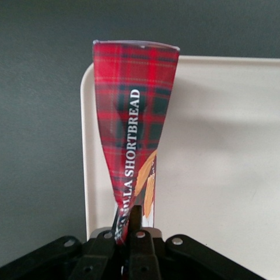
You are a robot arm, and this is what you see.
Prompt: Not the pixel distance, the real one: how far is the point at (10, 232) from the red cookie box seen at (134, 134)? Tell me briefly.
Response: Estimated: 22.1 centimetres.

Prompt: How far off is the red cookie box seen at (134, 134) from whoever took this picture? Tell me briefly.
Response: Depth: 10.7 centimetres.

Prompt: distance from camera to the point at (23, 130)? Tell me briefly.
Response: 22.6 centimetres.

